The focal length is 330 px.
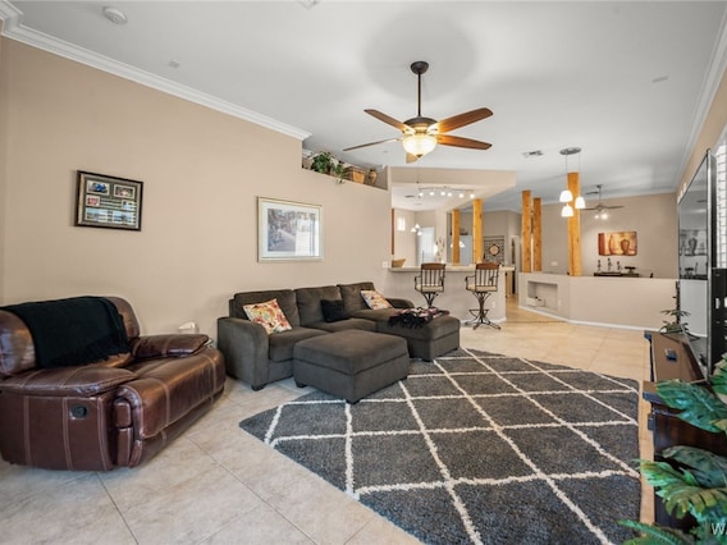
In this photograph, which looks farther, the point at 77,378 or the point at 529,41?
the point at 529,41

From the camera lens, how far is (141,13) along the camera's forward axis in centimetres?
244

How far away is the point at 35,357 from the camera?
2.08 metres

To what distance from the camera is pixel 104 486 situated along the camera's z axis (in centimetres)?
188

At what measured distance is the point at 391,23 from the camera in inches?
96.4

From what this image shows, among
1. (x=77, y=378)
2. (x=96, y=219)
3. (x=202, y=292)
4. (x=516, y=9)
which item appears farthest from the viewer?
(x=202, y=292)

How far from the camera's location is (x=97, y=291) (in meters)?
2.95

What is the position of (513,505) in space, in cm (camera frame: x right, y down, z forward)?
(74, 115, 162)

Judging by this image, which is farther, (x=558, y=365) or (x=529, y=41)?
(x=558, y=365)

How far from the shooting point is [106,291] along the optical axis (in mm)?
2998

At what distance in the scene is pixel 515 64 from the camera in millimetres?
2929

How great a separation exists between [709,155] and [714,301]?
656 mm

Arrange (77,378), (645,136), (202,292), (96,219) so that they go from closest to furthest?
(77,378) < (96,219) < (202,292) < (645,136)

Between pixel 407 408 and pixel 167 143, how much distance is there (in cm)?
339

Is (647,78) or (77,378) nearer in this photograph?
(77,378)

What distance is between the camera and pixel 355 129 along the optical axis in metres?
4.47

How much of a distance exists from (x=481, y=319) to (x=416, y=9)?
496 centimetres

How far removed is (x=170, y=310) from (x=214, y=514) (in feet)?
7.45

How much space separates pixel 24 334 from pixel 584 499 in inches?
129

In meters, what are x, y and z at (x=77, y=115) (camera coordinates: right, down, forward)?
(-2.36, -1.30, 2.84)

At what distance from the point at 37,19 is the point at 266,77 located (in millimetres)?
1612

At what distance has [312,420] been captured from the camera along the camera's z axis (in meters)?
2.56

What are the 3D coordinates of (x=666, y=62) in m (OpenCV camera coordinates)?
(2.67, -1.86, 2.86)
